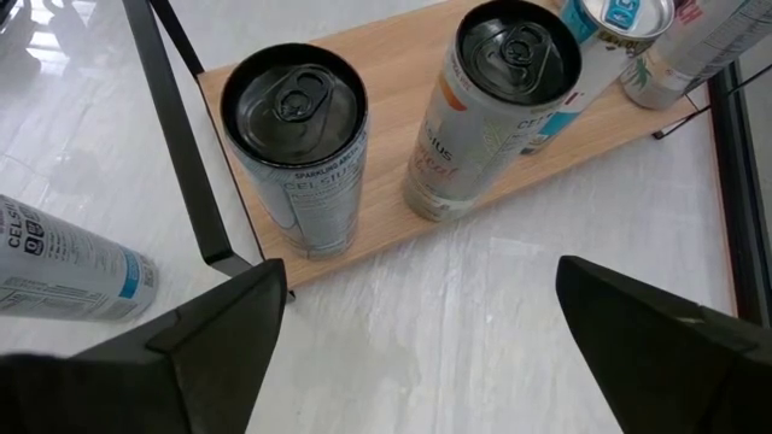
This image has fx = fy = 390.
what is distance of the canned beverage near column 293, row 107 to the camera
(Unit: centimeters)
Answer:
I'd say 14.6 cm.
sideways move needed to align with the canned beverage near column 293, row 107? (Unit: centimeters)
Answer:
Maybe 4.5 cm to the left.
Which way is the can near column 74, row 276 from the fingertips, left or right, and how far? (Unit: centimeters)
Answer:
Around 18.3 cm to the left.
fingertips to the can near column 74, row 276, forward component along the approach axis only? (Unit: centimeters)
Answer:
Roughly 9.3 cm ahead of the tips.
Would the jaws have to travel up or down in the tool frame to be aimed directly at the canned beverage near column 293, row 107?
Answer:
It's up in the gripper's frame.
